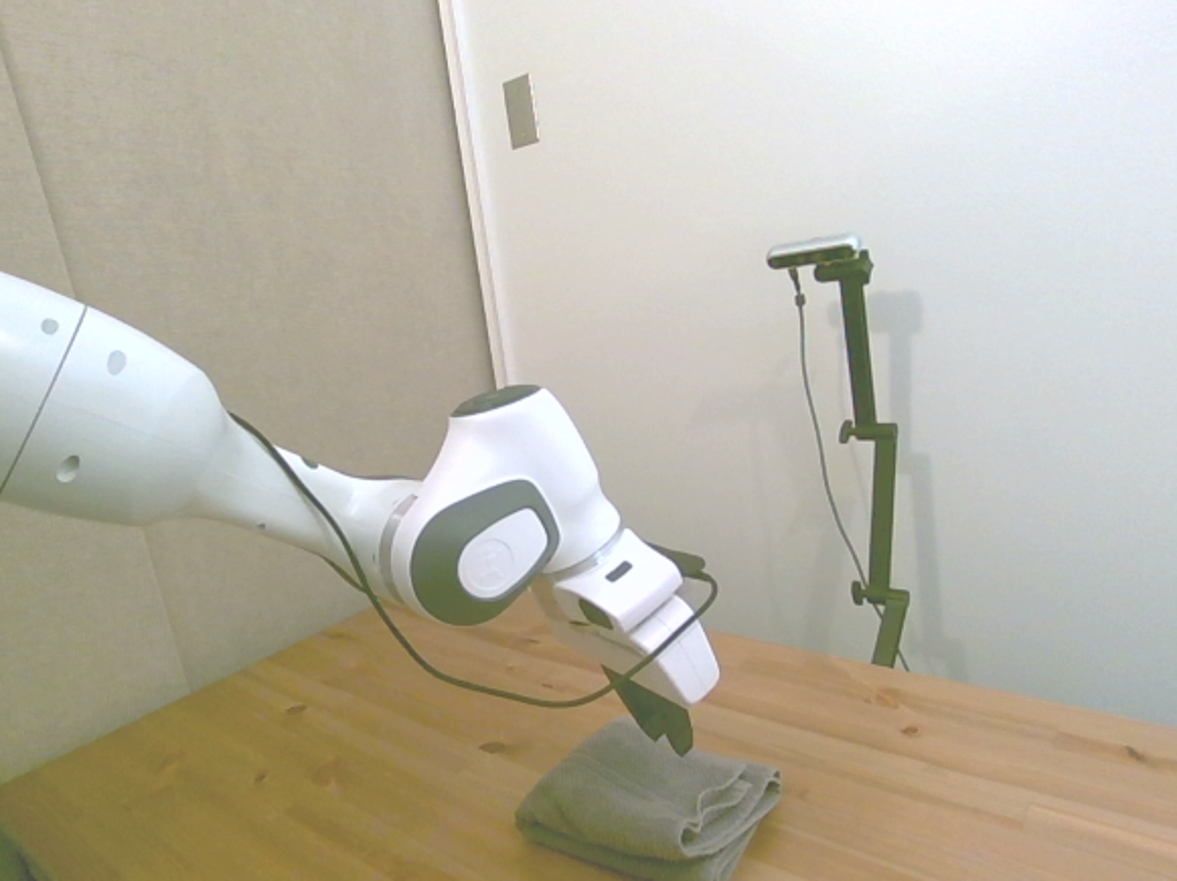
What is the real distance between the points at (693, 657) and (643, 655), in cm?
4.1
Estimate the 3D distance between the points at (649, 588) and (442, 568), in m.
0.148
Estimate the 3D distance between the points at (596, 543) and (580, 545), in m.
0.012
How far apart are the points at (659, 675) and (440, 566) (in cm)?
19.1
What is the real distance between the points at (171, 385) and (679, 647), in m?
0.361
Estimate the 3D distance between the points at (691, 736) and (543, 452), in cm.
29.6
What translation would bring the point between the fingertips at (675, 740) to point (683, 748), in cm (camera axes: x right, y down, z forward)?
0.4, 0.1, -2.0
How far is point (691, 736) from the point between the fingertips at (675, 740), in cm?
2.3
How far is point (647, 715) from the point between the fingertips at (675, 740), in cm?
3.4
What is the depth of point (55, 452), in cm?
37.9
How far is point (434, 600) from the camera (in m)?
0.513
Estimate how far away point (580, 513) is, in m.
0.575
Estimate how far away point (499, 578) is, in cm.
52.3
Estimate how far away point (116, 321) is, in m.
0.410
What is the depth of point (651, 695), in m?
0.647
